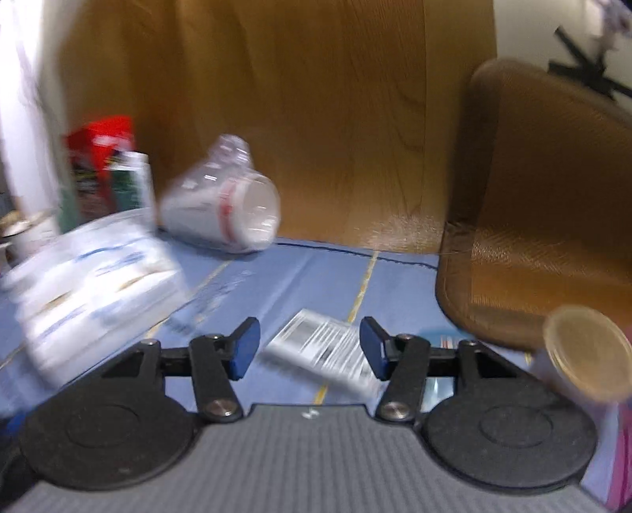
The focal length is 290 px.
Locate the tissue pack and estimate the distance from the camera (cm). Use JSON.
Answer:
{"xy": [95, 284], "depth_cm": 17.7}

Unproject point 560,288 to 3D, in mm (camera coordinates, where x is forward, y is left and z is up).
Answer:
(197, -225, -30)

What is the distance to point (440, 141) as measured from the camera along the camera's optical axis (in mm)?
262

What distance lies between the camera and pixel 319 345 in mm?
186

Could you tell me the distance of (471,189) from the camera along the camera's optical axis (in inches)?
10.36

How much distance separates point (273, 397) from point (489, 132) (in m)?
0.289

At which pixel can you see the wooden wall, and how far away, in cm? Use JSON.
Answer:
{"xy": [316, 99], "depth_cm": 28.5}

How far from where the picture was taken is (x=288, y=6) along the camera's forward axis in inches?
9.13

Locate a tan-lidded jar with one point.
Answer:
[585,355]

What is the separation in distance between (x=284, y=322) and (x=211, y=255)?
124 mm

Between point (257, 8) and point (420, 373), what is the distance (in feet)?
1.206

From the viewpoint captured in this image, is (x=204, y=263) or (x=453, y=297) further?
(x=204, y=263)

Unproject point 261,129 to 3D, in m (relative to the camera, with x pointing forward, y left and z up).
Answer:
(0.324, 0.062, 0.151)

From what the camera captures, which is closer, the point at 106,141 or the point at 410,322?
the point at 410,322

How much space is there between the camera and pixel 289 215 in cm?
33.3

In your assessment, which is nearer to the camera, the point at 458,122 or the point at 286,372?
the point at 286,372

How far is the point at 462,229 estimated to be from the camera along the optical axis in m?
0.271

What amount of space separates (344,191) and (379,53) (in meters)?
0.158

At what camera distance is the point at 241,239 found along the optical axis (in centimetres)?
28.0

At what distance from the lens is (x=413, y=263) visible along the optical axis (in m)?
0.257
